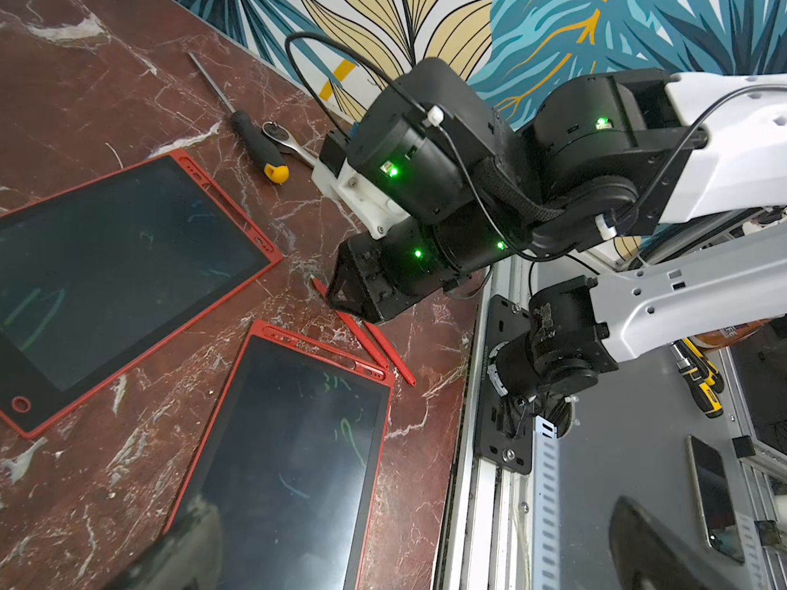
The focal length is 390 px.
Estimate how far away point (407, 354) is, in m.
0.423
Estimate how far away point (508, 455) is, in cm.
41.5
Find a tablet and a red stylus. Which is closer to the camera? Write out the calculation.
Tablet: at (43, 297), depth ≈ 28.4 cm
Red stylus: at (320, 287), depth ≈ 40.3 cm
Depths: 28.4 < 40.3
Answer: tablet
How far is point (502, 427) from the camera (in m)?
0.425
